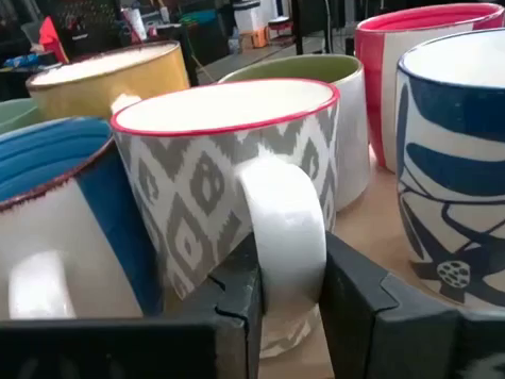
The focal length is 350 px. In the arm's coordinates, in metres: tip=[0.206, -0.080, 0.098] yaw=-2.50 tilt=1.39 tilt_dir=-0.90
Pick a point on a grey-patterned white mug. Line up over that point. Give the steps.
Grey-patterned white mug: at (228, 144)
Spot straight below the gripper: (291, 247)
Gap right in the picture ≈ -0.011 m
Gap up in the picture ≈ 0.003 m
Picture right, in the arm's axes = (cos(yaw), sin(yaw)) = (cos(-2.50), sin(-2.50)) = (-0.801, -0.598)
Picture up, in the arm's axes = (-sin(yaw), cos(yaw)) = (0.598, -0.801)
Move = gap right × picture right + gap up × picture up = -0.011 × (-0.801, -0.598) + 0.003 × (0.598, -0.801) = (0.011, 0.004) m
New position = tip + move = (0.206, -0.080) + (0.011, 0.004) = (0.217, -0.076) m
Distance to move = √(0.011² + 0.004²) = 0.012 m
Lined up already (within 0.02 m)? 0.012 < 0.02, so yes
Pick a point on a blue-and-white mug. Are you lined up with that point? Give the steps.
Blue-and-white mug: at (504, 166)
Spot straight below the gripper: (291, 247)
Gap right in the picture ≈ 0.070 m
Gap up in the picture ≈ 0.012 m
Picture right, in the arm's axes = (cos(yaw), sin(yaw)) = (cos(-2.50), sin(-2.50)) = (-0.801, -0.598)
Picture up, in the arm's axes = (-sin(yaw), cos(yaw)) = (0.598, -0.801)
Move = gap right × picture right + gap up × picture up = 0.070 × (-0.801, -0.598) + 0.012 × (0.598, -0.801) = (-0.049, -0.051) m
New position = tip + move = (0.206, -0.080) + (-0.049, -0.051) = (0.157, -0.131) m
Distance to move = √((-0.049)² + (-0.051)²) = 0.071 m
Lined up (within 0.02 m)? 0.071 ≥ 0.02, so no
